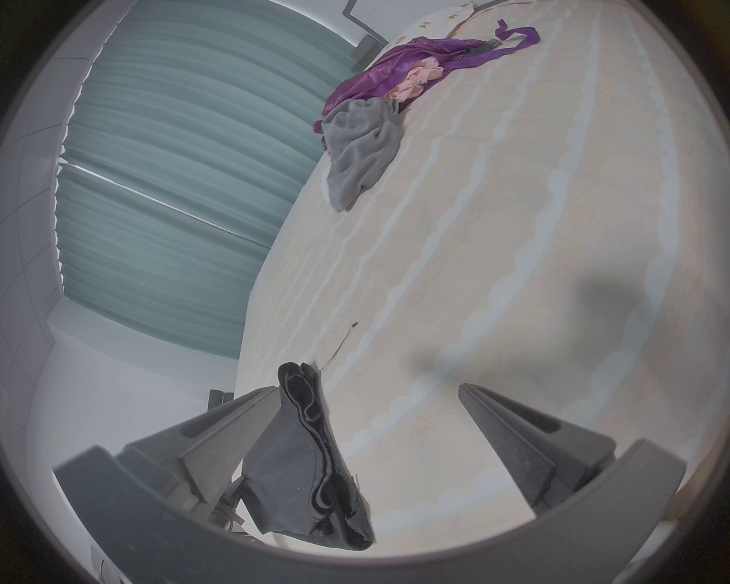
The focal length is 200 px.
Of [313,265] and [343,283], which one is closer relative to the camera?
[343,283]

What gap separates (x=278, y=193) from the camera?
1.328 metres

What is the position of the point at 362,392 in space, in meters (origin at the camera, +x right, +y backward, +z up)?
(-0.002, -0.176, -0.095)

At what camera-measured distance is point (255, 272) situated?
1.644 meters

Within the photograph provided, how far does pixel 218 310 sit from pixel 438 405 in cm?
225.5

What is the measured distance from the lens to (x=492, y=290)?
0.378 ft

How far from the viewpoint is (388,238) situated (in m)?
0.221

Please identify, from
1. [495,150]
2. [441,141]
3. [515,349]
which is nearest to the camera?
[515,349]

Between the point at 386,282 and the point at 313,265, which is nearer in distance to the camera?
the point at 386,282

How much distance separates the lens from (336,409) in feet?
0.643

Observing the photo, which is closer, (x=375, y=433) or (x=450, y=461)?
(x=450, y=461)

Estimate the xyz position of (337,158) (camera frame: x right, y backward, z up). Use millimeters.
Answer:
(-47, -297, 230)

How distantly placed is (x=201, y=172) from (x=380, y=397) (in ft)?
5.721

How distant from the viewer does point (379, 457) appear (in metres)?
0.134

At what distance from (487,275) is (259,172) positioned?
1.607 m

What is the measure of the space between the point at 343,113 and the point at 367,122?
0.062m

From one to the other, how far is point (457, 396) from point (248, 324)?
43.45 inches

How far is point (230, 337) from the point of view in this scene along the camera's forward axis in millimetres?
1987

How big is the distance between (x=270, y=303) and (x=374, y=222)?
527mm

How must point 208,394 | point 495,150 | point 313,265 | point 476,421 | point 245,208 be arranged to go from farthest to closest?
point 208,394 → point 245,208 → point 313,265 → point 495,150 → point 476,421

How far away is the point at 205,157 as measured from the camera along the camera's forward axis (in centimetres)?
96.7

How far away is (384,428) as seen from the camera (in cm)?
14.3

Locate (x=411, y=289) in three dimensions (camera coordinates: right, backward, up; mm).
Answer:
(42, -171, 2)
